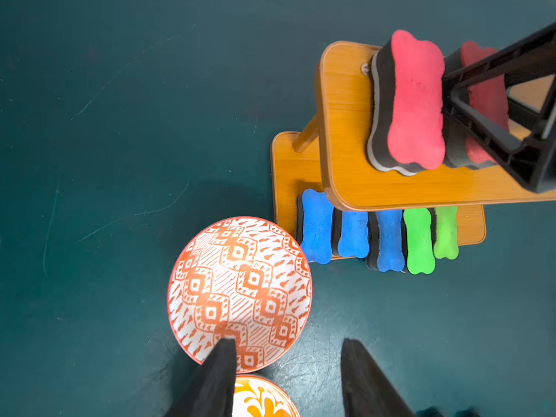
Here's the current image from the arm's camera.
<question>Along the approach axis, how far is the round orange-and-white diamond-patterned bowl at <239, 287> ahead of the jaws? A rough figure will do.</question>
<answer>0.13 m</answer>
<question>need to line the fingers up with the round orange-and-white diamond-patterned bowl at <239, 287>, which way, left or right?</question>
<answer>left</answer>
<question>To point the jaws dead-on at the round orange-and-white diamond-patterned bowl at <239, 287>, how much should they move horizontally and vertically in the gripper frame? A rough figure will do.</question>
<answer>left 0.05 m, down 0.09 m</answer>
